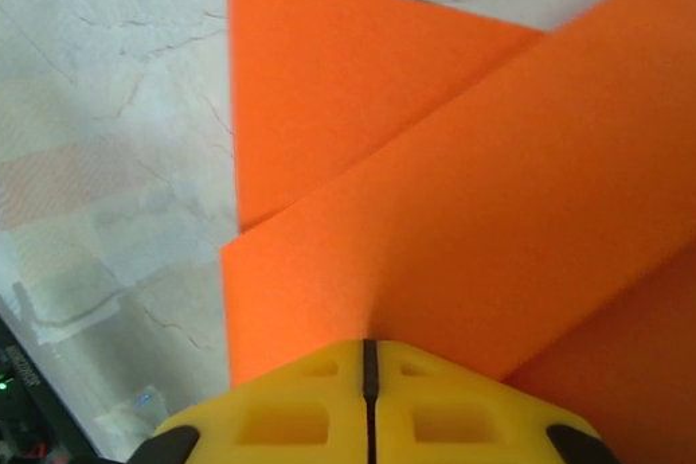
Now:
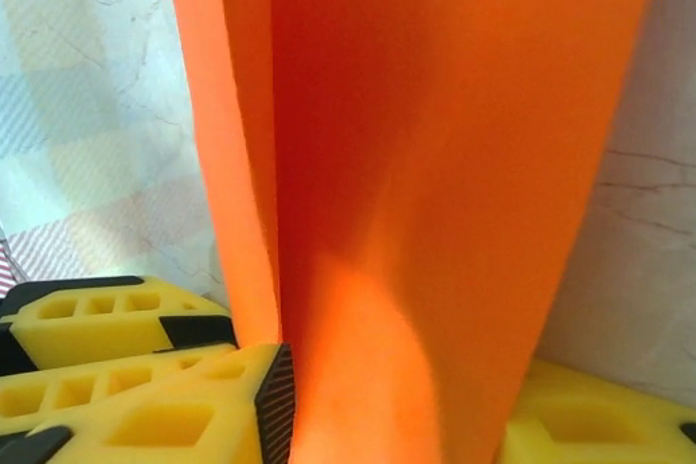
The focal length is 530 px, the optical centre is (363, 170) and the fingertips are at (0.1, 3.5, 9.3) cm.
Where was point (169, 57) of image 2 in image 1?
[167, 111]
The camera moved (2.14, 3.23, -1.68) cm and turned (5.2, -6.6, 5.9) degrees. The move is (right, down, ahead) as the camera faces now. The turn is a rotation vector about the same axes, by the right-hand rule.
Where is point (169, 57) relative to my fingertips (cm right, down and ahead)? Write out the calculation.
In image 1: (167, 111)
Lens distortion: small
Corrected for the turn = (167, 111) rotated by (-5.2, 6.6, -5.9) degrees = (232, 177)
Parallax in y = 177 - 57 = 120 px
Pixels from centre = 177 - 170 = 7 px
Depth = (focal length × move down - pixels from centre × move ahead) / parallax = (530 × 3.23 - 7 × (-1.68)) / 120 = (1711.9 - (-11.76)) / 120 = 1723.66 / 120 = 14.4 cm
Right of the camera = (x - centre x) × depth / focal length = (169 - 363) × 14.4 / 530 = -5.3 cm
Down from the camera = (y - centre y) × depth / focal length = (57 - 170) × 14.4 / 530 = -3.1 cm
From the fingertips = (right, down, depth) - fingertips = (-5.3, -3.1, 14.4) - (0.1, 3.5, 9.3) = (-5.4, -6.6, 5.1) cm
Between the fingers? no
